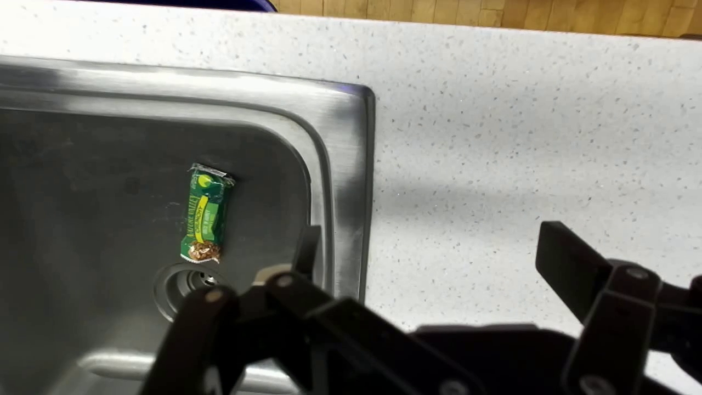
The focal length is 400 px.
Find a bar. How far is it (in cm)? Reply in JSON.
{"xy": [207, 213], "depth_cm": 45.5}
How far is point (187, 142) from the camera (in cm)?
44.7
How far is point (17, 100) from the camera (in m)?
0.307
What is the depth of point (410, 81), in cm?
27.9
